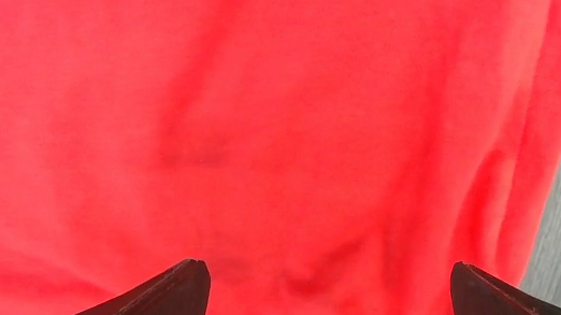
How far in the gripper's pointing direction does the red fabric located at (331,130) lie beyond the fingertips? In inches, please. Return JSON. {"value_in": 2.5}
